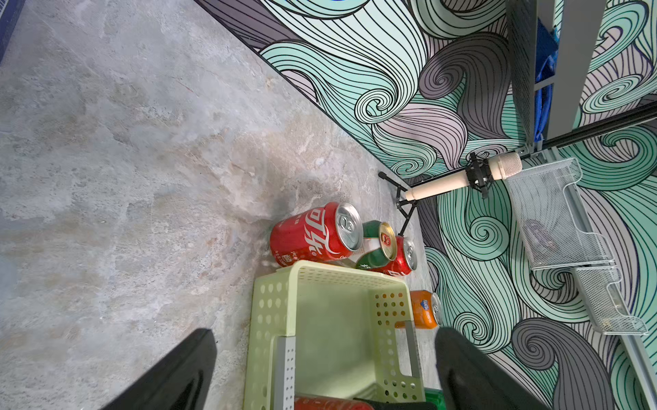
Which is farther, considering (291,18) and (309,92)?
(309,92)

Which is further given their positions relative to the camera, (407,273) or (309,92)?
(309,92)

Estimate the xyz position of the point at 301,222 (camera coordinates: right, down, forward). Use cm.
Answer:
(-2.7, 1.5, 27.5)

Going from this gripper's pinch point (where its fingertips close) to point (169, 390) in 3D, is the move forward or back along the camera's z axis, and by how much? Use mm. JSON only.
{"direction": "back", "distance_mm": 27}

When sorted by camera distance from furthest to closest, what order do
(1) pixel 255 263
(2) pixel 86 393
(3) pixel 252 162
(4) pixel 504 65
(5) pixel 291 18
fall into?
(4) pixel 504 65 > (5) pixel 291 18 > (3) pixel 252 162 > (1) pixel 255 263 > (2) pixel 86 393

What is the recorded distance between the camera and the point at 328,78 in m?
0.490

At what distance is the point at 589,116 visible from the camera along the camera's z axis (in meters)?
0.630

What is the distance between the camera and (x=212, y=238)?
10.11 inches

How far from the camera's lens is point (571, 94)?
1.141 ft

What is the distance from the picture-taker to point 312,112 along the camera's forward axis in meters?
0.479

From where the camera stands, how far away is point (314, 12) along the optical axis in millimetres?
378

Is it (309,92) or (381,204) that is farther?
(381,204)

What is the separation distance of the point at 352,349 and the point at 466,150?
27.19 inches

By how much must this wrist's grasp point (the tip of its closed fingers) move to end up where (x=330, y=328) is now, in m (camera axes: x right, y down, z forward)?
(0.010, 0.122, 0.261)

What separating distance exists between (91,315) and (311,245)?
0.188m

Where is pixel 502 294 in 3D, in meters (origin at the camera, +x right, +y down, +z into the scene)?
(0.564, 0.251, 0.724)

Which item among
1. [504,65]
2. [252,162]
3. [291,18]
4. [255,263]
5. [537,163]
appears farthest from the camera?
[537,163]

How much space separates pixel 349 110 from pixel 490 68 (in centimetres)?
30.9

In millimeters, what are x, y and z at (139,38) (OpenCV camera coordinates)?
(-200, -174, 249)

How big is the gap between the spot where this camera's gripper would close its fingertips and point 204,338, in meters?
0.047

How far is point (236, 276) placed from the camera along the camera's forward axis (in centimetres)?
26.7

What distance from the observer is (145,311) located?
0.197 meters

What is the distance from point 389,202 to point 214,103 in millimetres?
526

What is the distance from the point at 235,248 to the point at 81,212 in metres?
0.134

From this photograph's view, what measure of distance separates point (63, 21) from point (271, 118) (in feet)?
0.744

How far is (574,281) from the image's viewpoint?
0.632 metres

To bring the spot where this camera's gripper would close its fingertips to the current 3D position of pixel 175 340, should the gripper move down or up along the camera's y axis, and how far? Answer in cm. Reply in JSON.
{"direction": "down", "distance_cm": 6.1}
